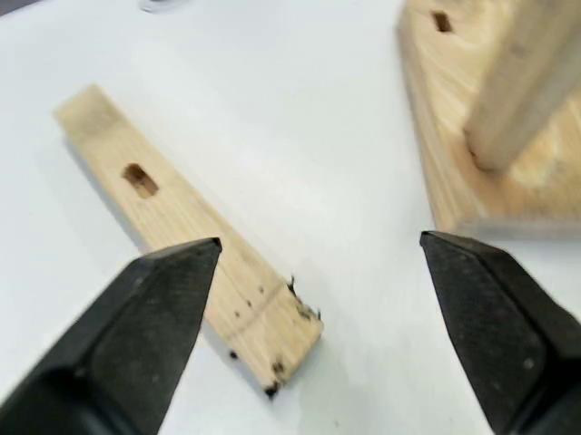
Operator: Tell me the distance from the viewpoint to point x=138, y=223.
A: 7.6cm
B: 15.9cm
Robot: B
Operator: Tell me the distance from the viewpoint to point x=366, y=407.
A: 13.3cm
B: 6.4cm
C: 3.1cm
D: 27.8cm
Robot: A
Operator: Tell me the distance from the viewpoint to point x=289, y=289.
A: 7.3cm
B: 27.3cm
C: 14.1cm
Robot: C
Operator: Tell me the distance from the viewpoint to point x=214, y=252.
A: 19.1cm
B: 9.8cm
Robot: B
